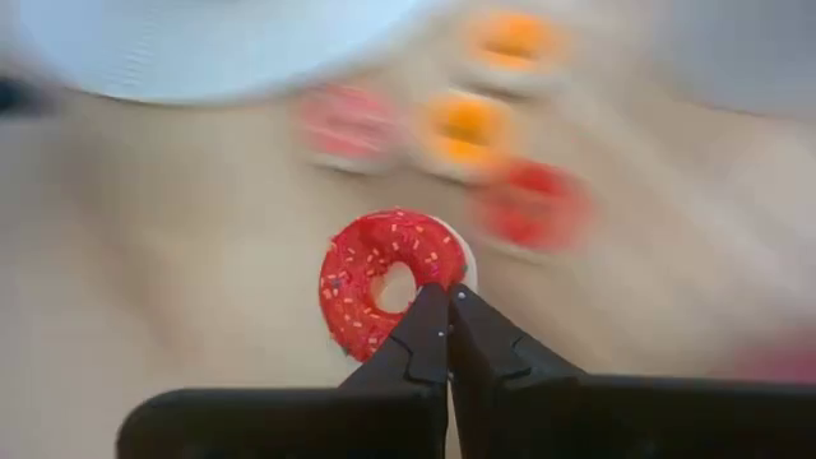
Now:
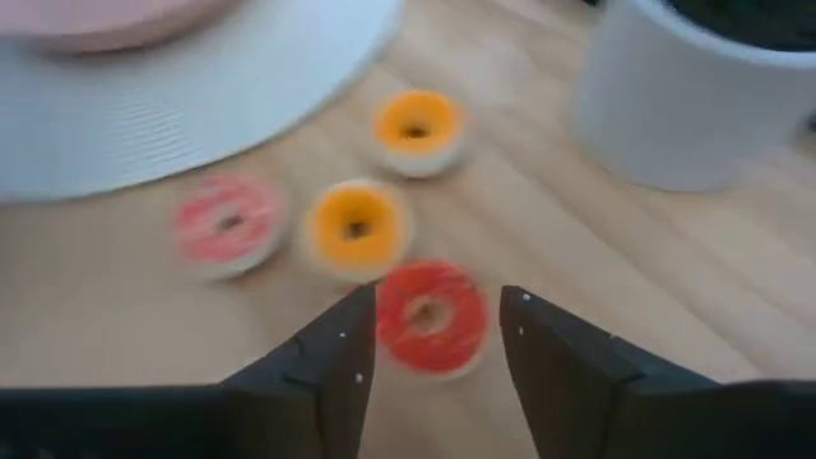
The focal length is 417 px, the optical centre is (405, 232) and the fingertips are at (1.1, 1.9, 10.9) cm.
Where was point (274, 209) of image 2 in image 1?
[390, 115]
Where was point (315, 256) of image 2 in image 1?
[432, 155]
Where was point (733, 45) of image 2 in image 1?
out of view
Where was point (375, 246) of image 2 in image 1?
[482, 149]
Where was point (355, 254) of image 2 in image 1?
[467, 153]
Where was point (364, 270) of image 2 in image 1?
[474, 168]
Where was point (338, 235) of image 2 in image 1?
[451, 137]
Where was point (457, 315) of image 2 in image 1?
[554, 205]
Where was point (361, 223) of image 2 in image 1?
[470, 132]
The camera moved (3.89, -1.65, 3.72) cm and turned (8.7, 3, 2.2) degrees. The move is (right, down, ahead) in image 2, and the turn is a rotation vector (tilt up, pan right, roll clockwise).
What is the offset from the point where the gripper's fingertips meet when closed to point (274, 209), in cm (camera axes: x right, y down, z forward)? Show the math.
Match in image 1: (390, 115)
Lens distortion: small
Without the rotation = (390, 115) rotated by (-8.7, -3, -2.2) degrees = (366, 182)
Disparity in x = 366 - 274 = 92 px
Pixels from centre = 366 - 405 = -39 px
Depth = (focal length · move right - pixels from centre · move ahead) / disparity = (417 · 3.89 - (-39) · 3.72) / 92 = (1622.13 - (-145.08)) / 92 = 1767.21 / 92 = 19.2 cm
Right of the camera = (x - centre x) · depth / focal length = (274 - 405) · 19.2 / 417 = -6.0 cm
Down from the camera = (y - centre y) · depth / focal length = (209 - 232) · 19.2 / 417 = -1.1 cm
Offset = (right, down, depth) - fingertips = (-6.0, -1.1, 19.2) - (1.1, 1.9, 10.9) = (-7.1, -3.0, 8.3) cm
Would closing now pinch that exact spot? no
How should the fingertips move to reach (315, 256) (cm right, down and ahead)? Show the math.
Match in image 1: (432, 155)
Lens distortion: small
Without the rotation = (432, 155) rotated by (-8.7, -3, -2.2) degrees = (408, 219)
Disparity in x = 408 - 315 = 93 px
Pixels from centre = 408 - 405 = 3 px
Depth = (focal length · move right - pixels from centre · move ahead) / disparity = (417 · 3.89 - 3 · 3.72) / 93 = (1622.13 - 11.16) / 93 = 1610.97 / 93 = 17.3 cm
Right of the camera = (x - centre x) · depth / focal length = (315 - 405) · 17.3 / 417 = -3.7 cm
Down from the camera = (y - centre y) · depth / focal length = (256 - 232) · 17.3 / 417 = 1.0 cm
Offset = (right, down, depth) - fingertips = (-3.7, 1.0, 17.3) - (1.1, 1.9, 10.9) = (-4.8, -0.9, 6.4) cm
Would closing now pinch that exact spot? no
